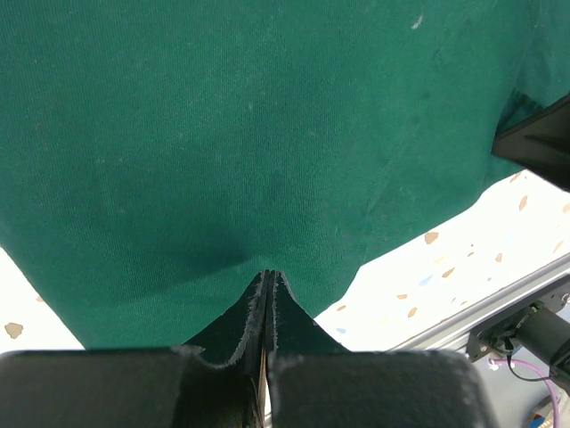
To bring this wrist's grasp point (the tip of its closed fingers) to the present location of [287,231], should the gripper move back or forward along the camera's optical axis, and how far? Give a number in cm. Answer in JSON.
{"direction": "forward", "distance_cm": 3.1}

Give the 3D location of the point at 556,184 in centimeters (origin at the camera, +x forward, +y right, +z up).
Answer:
(24.4, 18.9, 2.3)

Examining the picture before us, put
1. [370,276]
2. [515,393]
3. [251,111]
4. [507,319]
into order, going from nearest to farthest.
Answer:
[251,111]
[370,276]
[507,319]
[515,393]

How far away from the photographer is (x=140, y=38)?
0.385 ft

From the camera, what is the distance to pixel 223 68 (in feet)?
0.438

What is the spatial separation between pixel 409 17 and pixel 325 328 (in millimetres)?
256

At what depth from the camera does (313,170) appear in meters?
0.176

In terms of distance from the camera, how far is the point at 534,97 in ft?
0.928

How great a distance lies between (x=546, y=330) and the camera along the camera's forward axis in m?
0.458

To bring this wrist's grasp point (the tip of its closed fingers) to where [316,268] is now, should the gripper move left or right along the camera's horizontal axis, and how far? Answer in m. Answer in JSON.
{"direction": "right", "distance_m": 0.022}

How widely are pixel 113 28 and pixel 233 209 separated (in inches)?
3.36

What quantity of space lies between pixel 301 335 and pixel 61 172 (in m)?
0.110

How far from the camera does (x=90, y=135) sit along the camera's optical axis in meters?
0.126

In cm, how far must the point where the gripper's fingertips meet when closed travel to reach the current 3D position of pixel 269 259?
3.2

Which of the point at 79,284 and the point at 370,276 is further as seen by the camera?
the point at 370,276

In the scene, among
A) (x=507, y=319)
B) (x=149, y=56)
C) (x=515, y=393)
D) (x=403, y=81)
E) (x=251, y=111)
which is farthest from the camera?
(x=515, y=393)

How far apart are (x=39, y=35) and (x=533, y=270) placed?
55.3 centimetres

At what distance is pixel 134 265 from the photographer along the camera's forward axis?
0.522 feet

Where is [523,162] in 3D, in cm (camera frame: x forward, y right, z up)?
(26.6, 18.0, 4.2)

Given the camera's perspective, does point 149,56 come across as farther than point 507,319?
No

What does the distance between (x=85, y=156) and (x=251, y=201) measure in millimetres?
72

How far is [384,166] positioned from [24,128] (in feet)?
0.561

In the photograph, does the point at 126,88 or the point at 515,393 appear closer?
the point at 126,88

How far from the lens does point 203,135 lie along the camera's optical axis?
0.469 ft

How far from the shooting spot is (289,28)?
13.8 cm

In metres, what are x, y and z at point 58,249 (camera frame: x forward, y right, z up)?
(0.142, -0.096, -0.013)

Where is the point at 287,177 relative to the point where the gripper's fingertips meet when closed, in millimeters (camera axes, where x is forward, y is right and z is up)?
(23, 6, 44)
